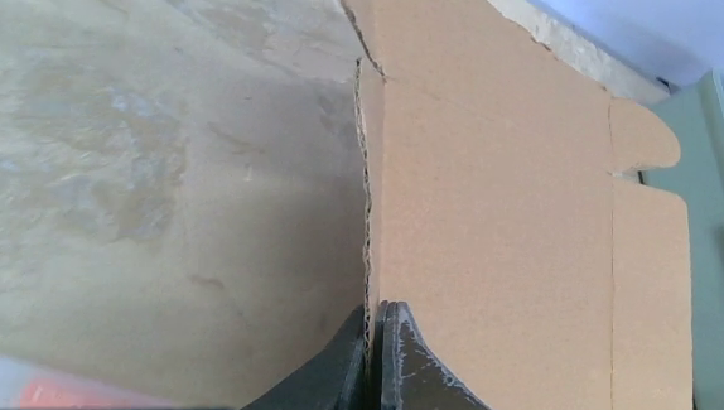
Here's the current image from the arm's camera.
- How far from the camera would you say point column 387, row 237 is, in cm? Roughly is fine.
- The depth is 17 cm.
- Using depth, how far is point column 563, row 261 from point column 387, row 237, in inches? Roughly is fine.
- My estimate is 5 in.
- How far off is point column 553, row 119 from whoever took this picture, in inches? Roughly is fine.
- Approximately 10 in.
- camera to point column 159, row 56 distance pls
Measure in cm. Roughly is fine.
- Looks like 29 cm.
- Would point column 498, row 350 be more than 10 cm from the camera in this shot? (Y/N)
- Y
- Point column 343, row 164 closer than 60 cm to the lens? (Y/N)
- Y
